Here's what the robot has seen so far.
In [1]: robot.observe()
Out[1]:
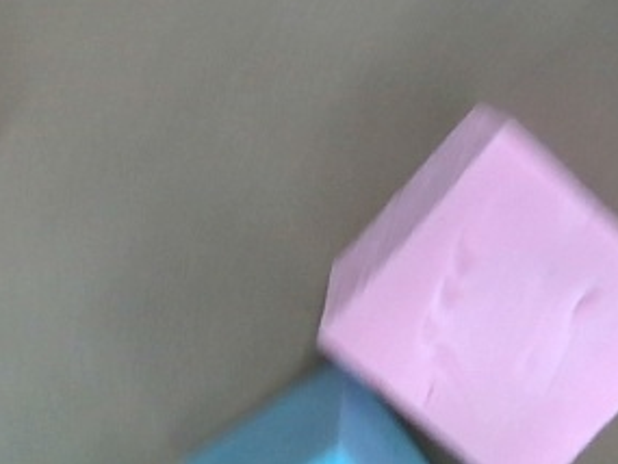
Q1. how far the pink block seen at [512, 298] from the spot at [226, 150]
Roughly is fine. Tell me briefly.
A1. Around 9 cm, point to point.

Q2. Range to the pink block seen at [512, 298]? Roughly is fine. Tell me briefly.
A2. It's about 18 cm away.

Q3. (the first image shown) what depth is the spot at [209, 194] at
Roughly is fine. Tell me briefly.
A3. Roughly 24 cm.

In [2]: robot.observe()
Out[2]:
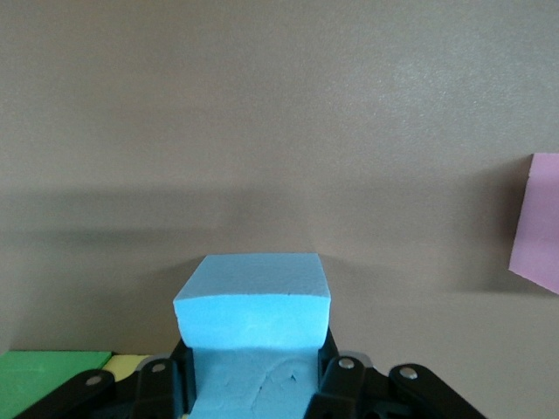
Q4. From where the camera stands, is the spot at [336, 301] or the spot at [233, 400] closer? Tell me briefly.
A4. The spot at [233, 400] is closest.

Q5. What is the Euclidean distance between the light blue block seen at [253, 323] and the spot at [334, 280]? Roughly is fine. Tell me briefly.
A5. 7 cm or so.

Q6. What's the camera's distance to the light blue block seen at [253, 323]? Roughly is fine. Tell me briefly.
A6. Somewhere near 12 cm.

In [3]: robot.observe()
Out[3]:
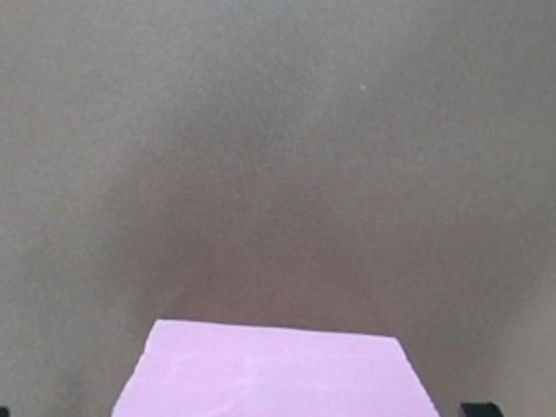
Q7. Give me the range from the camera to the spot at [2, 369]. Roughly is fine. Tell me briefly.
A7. Estimated at 20 cm.

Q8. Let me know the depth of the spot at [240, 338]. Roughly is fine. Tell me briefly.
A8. The camera is 19 cm from the spot at [240, 338].

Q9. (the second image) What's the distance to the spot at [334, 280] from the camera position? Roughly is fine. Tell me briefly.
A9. About 18 cm.

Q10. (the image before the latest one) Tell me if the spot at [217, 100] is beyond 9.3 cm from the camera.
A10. Yes

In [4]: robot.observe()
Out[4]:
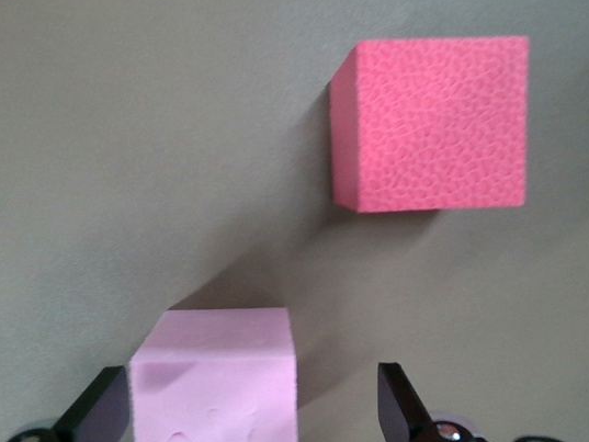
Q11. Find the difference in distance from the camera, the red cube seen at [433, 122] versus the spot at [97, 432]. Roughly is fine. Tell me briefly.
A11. 3 cm farther.

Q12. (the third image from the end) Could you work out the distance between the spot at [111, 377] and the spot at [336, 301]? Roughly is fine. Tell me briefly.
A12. I'd say 11 cm.

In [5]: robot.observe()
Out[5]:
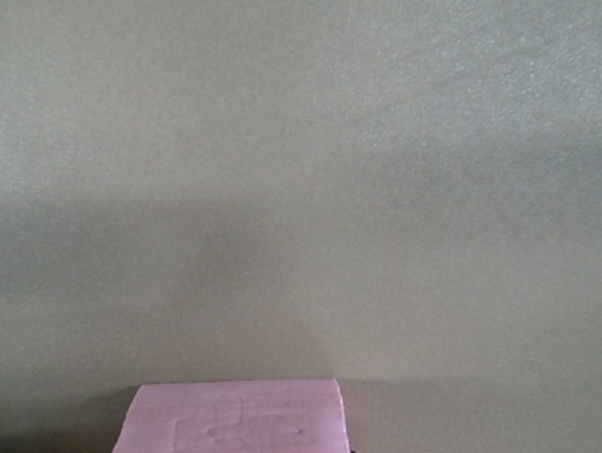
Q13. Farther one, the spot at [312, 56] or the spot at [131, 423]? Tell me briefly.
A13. That's the spot at [312, 56].

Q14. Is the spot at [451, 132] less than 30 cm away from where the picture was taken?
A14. Yes

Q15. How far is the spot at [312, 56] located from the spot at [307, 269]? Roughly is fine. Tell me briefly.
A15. Straight line: 6 cm.

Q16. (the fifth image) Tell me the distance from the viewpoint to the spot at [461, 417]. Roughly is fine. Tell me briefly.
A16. The depth is 19 cm.

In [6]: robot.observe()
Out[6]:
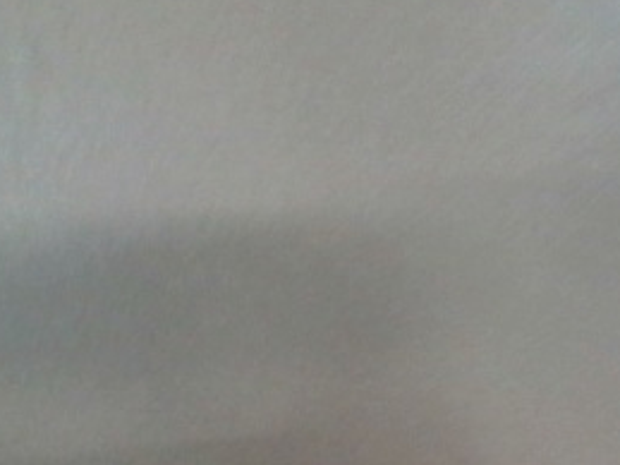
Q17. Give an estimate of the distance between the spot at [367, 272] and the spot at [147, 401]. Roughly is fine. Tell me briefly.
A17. ~6 cm

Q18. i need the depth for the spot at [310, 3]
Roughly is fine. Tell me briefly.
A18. 20 cm.

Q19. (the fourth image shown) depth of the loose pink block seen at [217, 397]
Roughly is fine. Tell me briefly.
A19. Roughly 16 cm.

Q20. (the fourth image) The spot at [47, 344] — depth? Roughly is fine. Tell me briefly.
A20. It's 21 cm away.

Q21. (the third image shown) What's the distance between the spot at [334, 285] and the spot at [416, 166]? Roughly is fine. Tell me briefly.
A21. Approximately 4 cm.

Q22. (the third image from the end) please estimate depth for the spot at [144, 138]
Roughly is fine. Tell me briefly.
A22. Depth: 20 cm.

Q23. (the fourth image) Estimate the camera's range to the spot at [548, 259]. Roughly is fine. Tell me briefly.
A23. Depth: 22 cm.

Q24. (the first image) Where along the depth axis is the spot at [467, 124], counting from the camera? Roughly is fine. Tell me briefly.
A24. It's about 22 cm away.

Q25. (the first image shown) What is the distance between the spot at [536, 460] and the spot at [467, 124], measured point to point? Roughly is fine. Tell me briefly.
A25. Estimated: 9 cm.

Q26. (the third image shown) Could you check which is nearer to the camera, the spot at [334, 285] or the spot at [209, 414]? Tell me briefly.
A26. The spot at [209, 414] is closer to the camera.

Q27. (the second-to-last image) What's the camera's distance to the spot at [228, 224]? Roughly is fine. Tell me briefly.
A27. It's roughly 17 cm from the lens.

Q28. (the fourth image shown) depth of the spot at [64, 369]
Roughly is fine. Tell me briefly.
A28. About 21 cm.

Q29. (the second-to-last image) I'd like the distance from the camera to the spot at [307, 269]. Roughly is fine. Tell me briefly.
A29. The camera is 18 cm from the spot at [307, 269].

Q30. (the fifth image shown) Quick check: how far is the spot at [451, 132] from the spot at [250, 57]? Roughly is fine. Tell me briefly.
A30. Looks like 6 cm.

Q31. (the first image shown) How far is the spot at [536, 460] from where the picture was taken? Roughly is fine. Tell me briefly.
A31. I'd estimate 19 cm.

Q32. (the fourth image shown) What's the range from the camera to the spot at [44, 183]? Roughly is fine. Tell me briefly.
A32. I'd say 20 cm.

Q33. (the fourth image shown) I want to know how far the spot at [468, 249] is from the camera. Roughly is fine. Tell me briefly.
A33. Somewhere near 22 cm.

